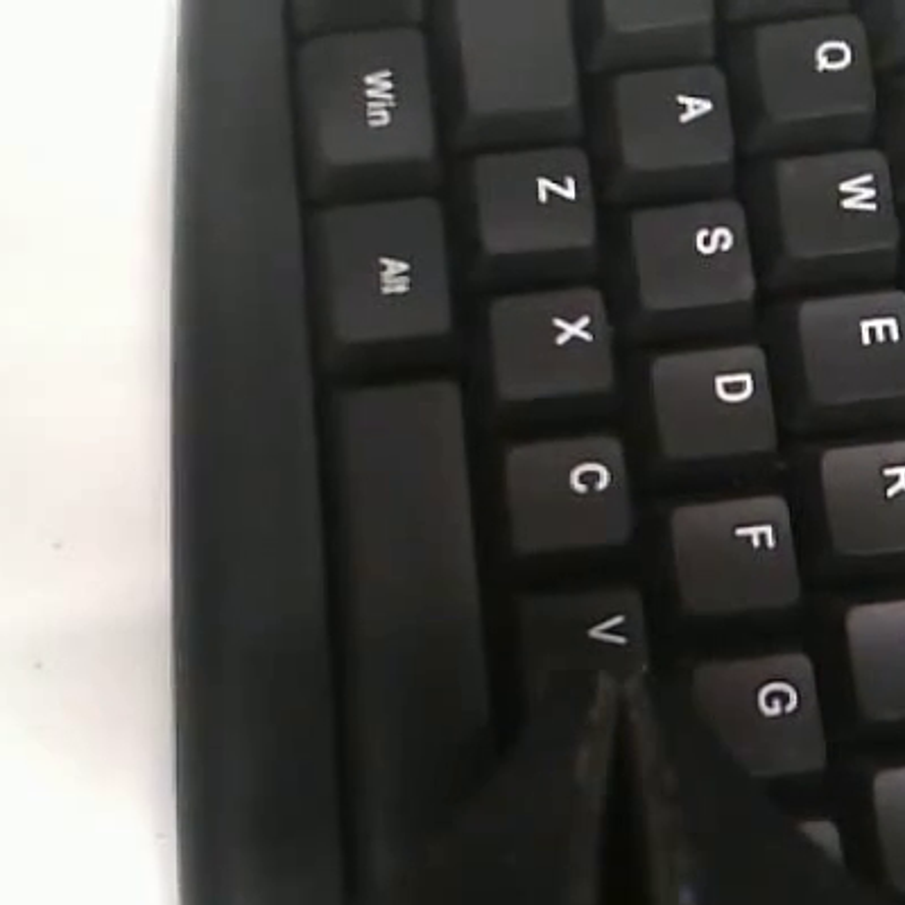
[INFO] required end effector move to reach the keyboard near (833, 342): Right 0.03 m, up 0.04 m and forward 0.04 m
